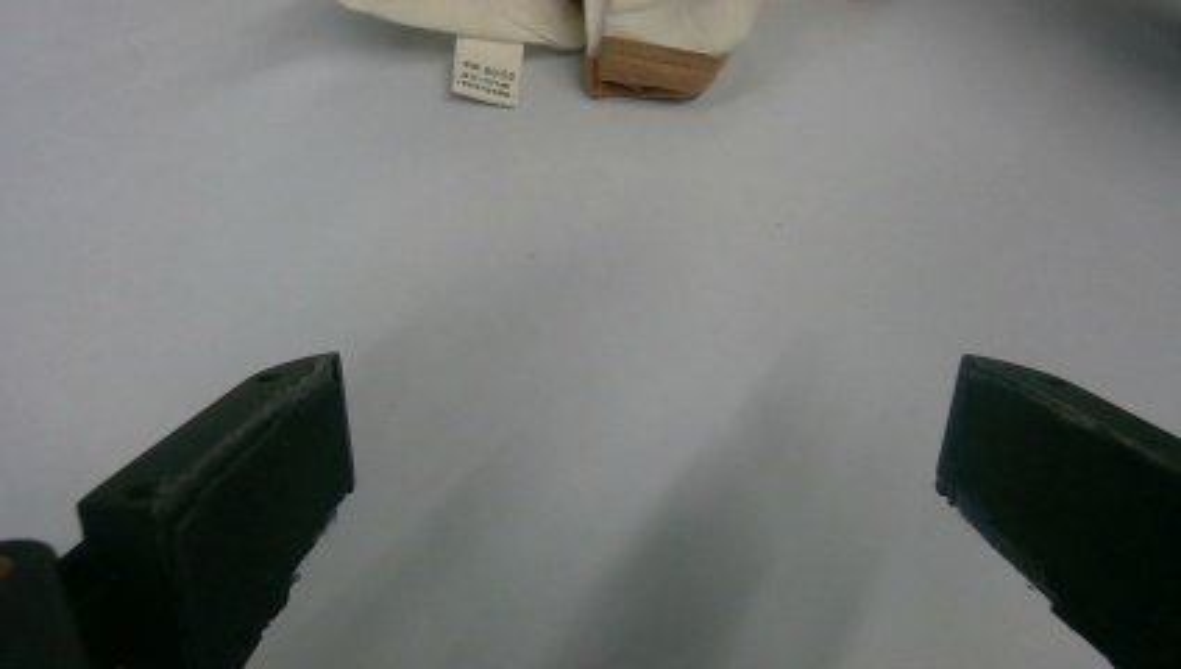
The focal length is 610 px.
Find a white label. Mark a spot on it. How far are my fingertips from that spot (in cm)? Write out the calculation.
Where the fingertips would meet: pixel (642, 375), depth ≈ 11.4 cm
White label: pixel (486, 82), depth ≈ 18.0 cm
Forward = object depth - fingertip depth = 18.0 - 11.4 = 6.6 cm
Right of the fingertips ≈ -4.1 cm
Down from the fingertips ≈ -8.3 cm
Distance = √(forward² + right² + down²) = √(6.6² + (-4.1)² + (-8.3)²) = 11.4 cm
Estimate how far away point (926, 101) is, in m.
0.220
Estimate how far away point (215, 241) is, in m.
0.144
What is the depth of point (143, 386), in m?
0.124
